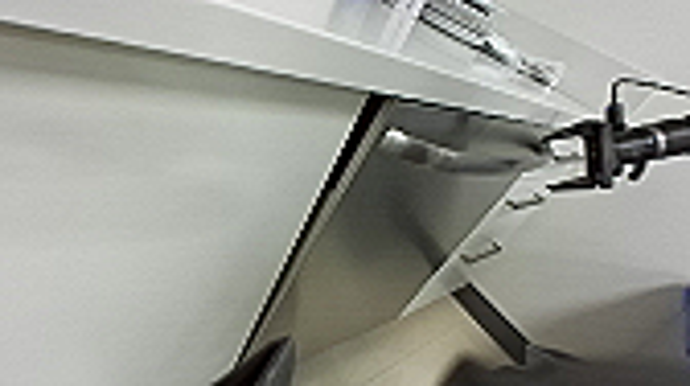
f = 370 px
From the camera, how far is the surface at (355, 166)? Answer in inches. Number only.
18.7
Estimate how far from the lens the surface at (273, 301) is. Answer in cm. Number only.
62.8
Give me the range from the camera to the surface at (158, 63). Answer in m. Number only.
0.270
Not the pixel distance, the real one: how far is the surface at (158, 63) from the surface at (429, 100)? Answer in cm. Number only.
29.6
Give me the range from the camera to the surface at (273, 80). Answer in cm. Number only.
33.6
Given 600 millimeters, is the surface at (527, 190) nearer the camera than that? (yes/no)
no
